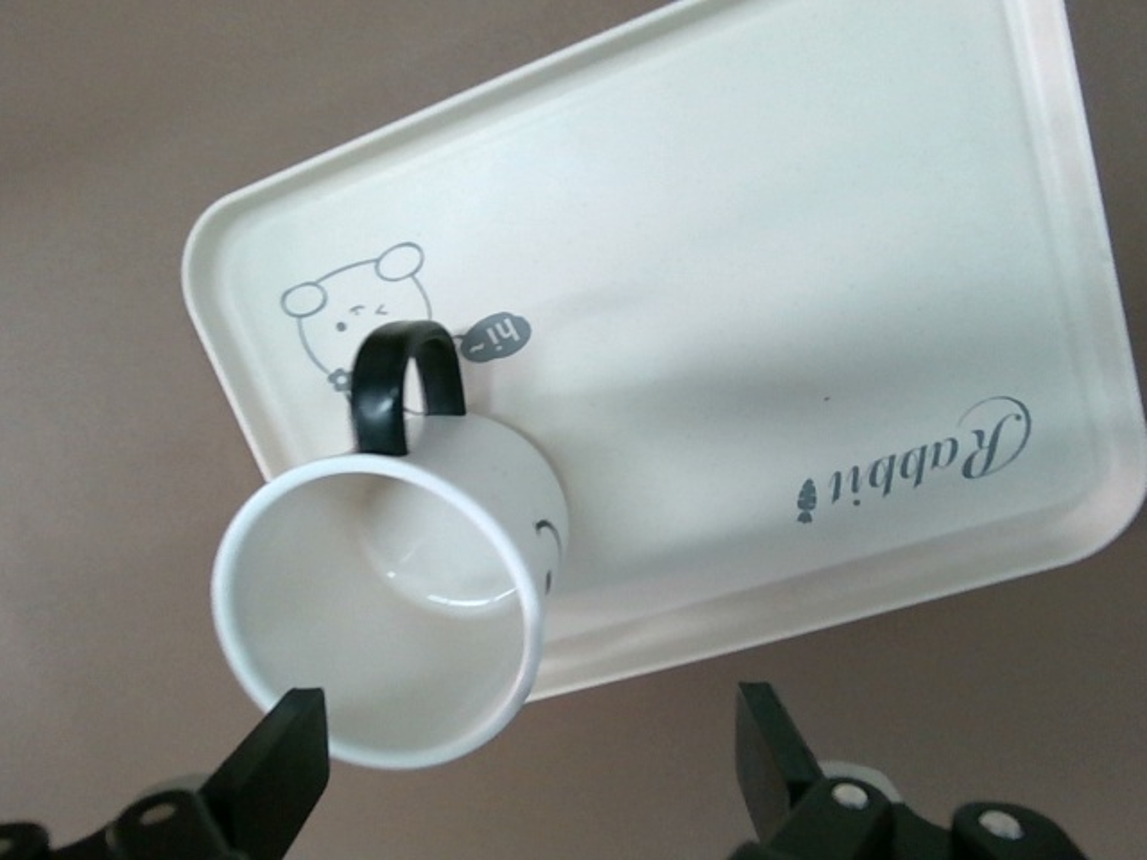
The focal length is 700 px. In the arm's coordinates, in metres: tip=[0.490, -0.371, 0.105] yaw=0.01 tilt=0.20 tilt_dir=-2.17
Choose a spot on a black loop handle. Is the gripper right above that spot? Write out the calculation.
Black loop handle: at (384, 357)
Going straight down, the gripper lands at: (585, 524)
Offset right in the picture ≈ -0.049 m
Offset up in the picture ≈ 0.075 m
Picture right, in the arm's axes = (cos(yaw), sin(yaw)) = (cos(0.01), sin(0.01)) = (1.000, 0.010)
Picture up, in the arm's axes = (-sin(yaw), cos(yaw)) = (-0.010, 1.000)
Move = offset right × picture right + offset up × picture up = -0.049 × (1.000, 0.010) + 0.075 × (-0.010, 1.000) = (-0.050, 0.075) m
Goal = tip + move = (0.490, -0.371) + (-0.050, 0.075) = (0.440, -0.296) m
Length of the move = √((-0.050)² + 0.075²) = 0.090 m
Lined up (within 0.02 m)? 0.090 ≥ 0.02, so no
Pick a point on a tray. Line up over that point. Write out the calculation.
Tray: at (766, 258)
Going straight down, the gripper lands at: (585, 524)
Offset right in the picture ≈ 0.065 m
Offset up in the picture ≈ 0.100 m
Picture right, in the arm's axes = (cos(yaw), sin(yaw)) = (cos(0.01), sin(0.01)) = (1.000, 0.010)
Picture up, in the arm's axes = (-sin(yaw), cos(yaw)) = (-0.010, 1.000)
Move = offset right × picture right + offset up × picture up = 0.065 × (1.000, 0.010) + 0.100 × (-0.010, 1.000) = (0.064, 0.101) m
Goal = tip + move = (0.490, -0.371) + (0.064, 0.101) = (0.554, -0.270) m
Length of the move = √(0.064² + 0.101²) = 0.120 m
Already lined up (within 0.02 m)? 0.120 ≥ 0.02, so no
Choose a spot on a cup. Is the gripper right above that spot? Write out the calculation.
Cup: at (384, 574)
Going straight down, the gripper lands at: (585, 524)
Offset right in the picture ≈ -0.082 m
Offset up in the picture ≈ -0.021 m
Picture right, in the arm's axes = (cos(yaw), sin(yaw)) = (cos(0.01), sin(0.01)) = (1.000, 0.010)
Picture up, in the arm's axes = (-sin(yaw), cos(yaw)) = (-0.010, 1.000)
Move = offset right × picture right + offset up × picture up = -0.082 × (1.000, 0.010) + (-0.021) × (-0.010, 1.000) = (-0.082, -0.022) m
Goal = tip + move = (0.490, -0.371) + (-0.082, -0.022) = (0.408, -0.393) m
Length of the move = √((-0.082)² + (-0.022)²) = 0.085 m
Lined up (within 0.02 m)? 0.085 ≥ 0.02, so no
